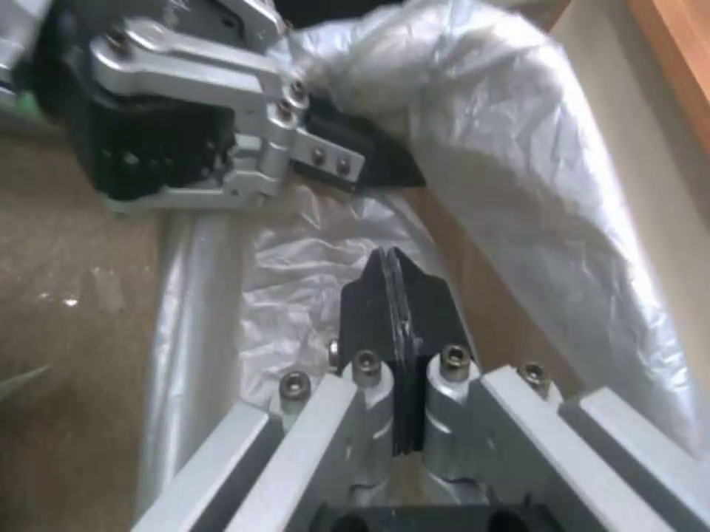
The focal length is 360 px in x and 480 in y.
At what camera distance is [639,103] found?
0.28 meters

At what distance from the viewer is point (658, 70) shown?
0.26 meters

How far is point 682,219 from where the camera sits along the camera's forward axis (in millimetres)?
244

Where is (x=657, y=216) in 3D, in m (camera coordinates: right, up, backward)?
(0.224, 0.031, -0.259)

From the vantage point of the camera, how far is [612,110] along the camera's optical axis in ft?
0.97

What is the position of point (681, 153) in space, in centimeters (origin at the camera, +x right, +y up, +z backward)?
(23.1, 6.2, -24.7)

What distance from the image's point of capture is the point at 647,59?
271 mm

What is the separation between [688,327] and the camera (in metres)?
0.24

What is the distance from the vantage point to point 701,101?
0.752ft

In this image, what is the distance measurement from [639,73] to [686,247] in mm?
111

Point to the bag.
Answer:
(518, 147)

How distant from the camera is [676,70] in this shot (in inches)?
9.51
